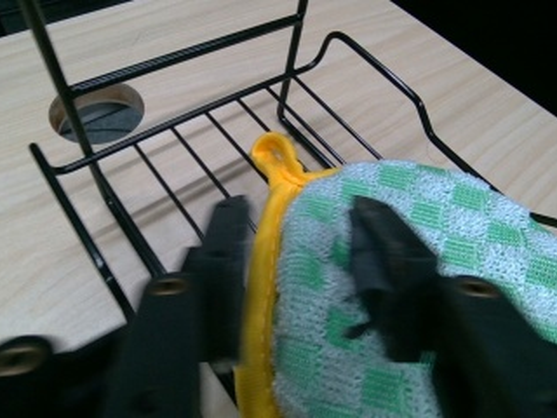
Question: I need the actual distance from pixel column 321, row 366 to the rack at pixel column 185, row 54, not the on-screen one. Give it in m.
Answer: 0.120 m.

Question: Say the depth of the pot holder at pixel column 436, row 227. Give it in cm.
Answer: 10.2 cm.

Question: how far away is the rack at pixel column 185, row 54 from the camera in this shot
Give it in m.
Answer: 0.143 m.

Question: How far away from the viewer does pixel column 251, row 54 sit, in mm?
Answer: 246 mm.

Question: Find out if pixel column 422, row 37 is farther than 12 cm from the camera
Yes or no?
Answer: Yes.

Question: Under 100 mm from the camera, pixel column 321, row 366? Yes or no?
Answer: Yes.

